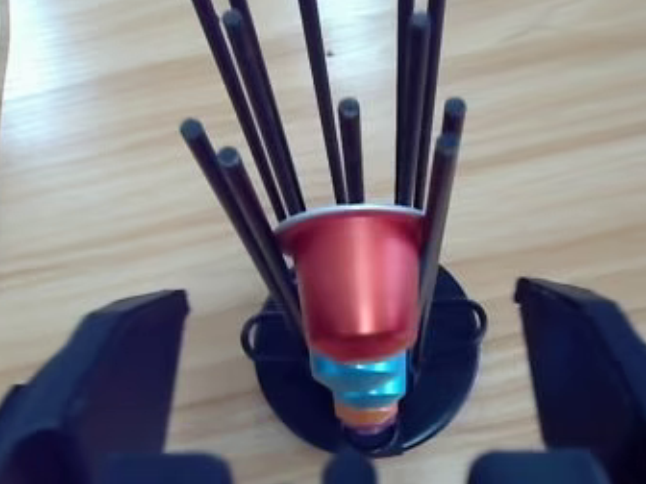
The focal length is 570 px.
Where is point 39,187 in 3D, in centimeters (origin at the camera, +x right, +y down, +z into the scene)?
(-15.9, -3.0, 34.0)

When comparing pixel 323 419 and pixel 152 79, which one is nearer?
pixel 323 419

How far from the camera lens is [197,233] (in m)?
0.32

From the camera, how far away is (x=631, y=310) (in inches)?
10.83

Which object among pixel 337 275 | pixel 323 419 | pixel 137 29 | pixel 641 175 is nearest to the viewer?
pixel 337 275

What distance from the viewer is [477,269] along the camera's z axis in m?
0.29

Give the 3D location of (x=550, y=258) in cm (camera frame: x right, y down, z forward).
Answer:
(11.8, 0.8, 29.1)

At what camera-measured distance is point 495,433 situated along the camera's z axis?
0.840ft

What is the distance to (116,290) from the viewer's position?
308 millimetres

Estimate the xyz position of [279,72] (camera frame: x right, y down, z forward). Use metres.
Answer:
(-0.025, -0.099, 0.358)

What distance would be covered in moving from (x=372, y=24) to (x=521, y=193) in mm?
141

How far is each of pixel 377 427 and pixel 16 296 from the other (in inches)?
8.39

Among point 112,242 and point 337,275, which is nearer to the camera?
point 337,275

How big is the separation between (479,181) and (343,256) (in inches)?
8.58

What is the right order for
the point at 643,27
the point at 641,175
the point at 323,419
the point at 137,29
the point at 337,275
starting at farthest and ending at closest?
the point at 137,29, the point at 643,27, the point at 641,175, the point at 323,419, the point at 337,275

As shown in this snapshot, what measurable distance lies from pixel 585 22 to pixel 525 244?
15.1 centimetres

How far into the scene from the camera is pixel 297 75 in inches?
13.99

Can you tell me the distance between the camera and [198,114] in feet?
1.15

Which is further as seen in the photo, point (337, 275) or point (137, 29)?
point (137, 29)

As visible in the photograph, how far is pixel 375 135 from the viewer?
0.33 metres

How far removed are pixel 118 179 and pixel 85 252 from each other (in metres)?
0.05

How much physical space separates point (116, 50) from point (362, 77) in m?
0.15

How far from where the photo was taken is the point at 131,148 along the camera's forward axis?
345mm
